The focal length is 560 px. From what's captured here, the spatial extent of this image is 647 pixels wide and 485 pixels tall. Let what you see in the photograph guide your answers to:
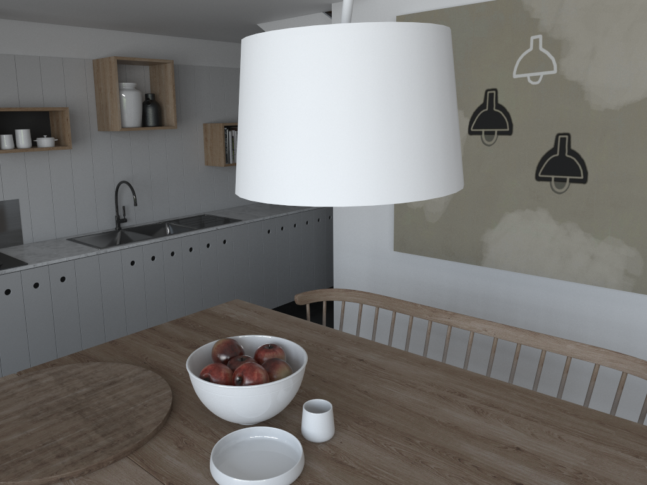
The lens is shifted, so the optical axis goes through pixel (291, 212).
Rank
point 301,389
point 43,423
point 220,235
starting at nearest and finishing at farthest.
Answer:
1. point 43,423
2. point 301,389
3. point 220,235

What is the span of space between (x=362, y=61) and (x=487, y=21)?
190 centimetres

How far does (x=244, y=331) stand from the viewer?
6.79 ft

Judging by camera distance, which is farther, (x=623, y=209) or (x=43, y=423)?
(x=623, y=209)

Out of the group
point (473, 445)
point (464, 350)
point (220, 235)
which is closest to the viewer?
point (473, 445)

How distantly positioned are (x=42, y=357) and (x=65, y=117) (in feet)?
4.78

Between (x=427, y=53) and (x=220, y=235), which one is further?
(x=220, y=235)

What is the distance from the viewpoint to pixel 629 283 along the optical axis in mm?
2261

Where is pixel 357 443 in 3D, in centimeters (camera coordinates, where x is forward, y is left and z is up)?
(135, -16, -56)

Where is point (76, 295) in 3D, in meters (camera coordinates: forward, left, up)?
(3.31, 1.27, -0.49)

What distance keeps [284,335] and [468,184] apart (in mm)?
1239

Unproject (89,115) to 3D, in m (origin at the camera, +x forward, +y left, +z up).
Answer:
(3.85, 1.39, 0.67)

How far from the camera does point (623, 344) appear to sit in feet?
7.75

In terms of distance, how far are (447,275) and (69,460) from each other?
82.5 inches

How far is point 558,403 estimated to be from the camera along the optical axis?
1.51 metres

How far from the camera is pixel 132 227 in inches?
160

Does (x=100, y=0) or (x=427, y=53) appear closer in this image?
(x=427, y=53)

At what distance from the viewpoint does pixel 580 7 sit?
7.36ft

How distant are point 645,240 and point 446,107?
1702 mm

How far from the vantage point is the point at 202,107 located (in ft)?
14.9

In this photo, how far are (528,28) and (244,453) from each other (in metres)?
2.06

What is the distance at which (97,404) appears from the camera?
1.52 meters

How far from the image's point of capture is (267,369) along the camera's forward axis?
1419 mm
